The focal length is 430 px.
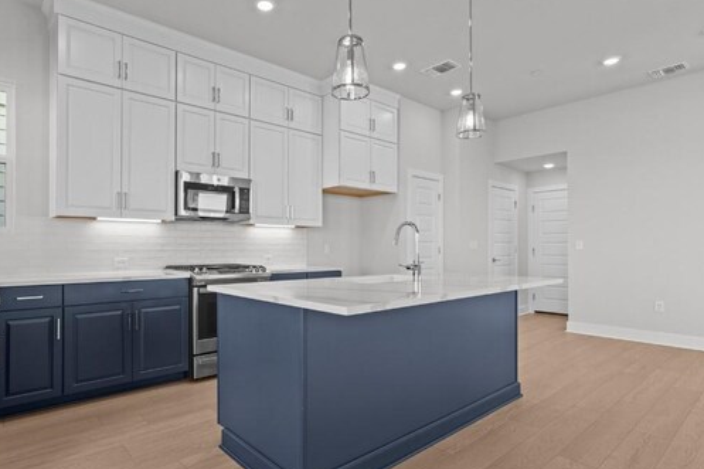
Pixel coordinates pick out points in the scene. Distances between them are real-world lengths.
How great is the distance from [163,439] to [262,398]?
33.7 inches

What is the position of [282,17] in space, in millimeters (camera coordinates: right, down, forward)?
(-597, -1814, 3622)

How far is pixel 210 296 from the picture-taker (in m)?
3.59

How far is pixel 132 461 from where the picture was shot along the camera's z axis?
214cm

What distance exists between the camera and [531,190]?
7669mm

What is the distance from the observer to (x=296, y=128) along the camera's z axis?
4.73 m

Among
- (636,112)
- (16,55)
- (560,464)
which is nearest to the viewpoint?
(560,464)

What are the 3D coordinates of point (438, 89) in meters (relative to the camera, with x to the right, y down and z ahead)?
(1.04, -1.79, 5.52)

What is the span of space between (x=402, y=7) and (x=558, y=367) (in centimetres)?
347

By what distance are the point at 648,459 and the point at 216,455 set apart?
231cm

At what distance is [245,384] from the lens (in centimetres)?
218

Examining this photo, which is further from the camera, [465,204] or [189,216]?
[465,204]

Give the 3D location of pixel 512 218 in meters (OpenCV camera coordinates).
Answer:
(2.56, -0.24, 7.28)

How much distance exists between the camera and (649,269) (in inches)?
213

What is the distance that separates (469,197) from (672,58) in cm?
256

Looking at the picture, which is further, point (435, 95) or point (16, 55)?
point (435, 95)

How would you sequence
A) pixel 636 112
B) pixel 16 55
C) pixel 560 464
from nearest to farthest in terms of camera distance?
pixel 560 464 → pixel 16 55 → pixel 636 112

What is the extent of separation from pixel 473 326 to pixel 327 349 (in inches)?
50.5

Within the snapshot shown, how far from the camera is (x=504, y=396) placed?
314cm

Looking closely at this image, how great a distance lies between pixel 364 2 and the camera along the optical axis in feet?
11.3

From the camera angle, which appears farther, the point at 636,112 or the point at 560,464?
the point at 636,112

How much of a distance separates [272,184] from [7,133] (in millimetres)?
2283

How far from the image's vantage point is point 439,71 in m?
4.90
